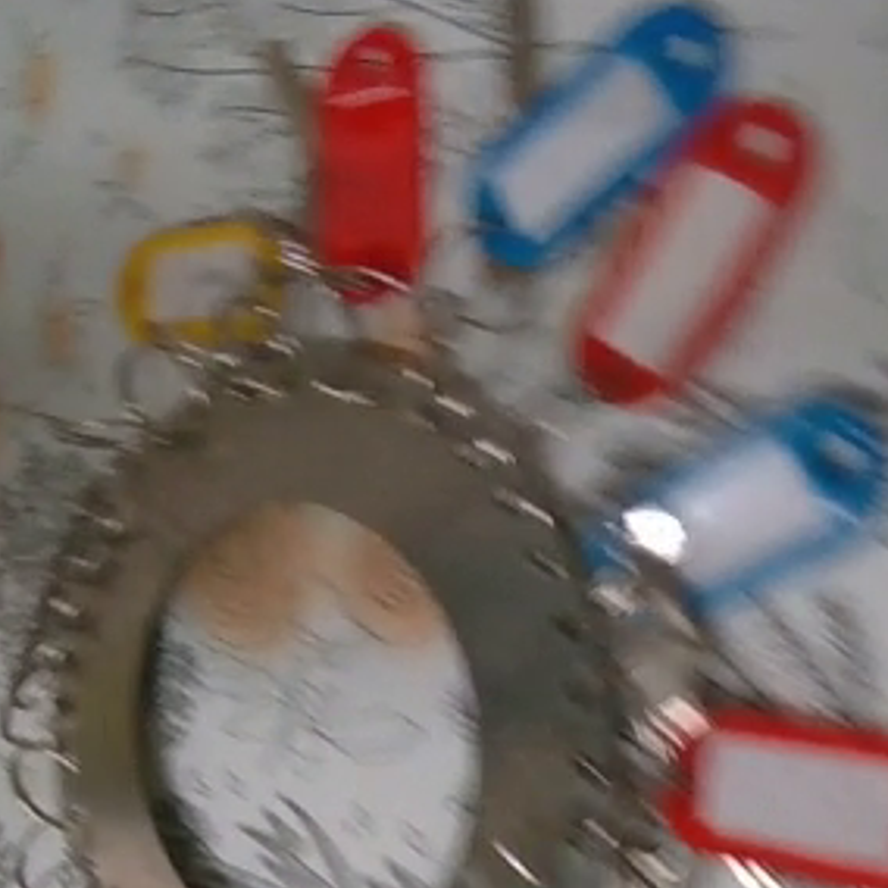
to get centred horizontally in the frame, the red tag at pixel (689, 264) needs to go left.
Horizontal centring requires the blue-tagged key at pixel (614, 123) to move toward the left.
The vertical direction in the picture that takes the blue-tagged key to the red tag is down.
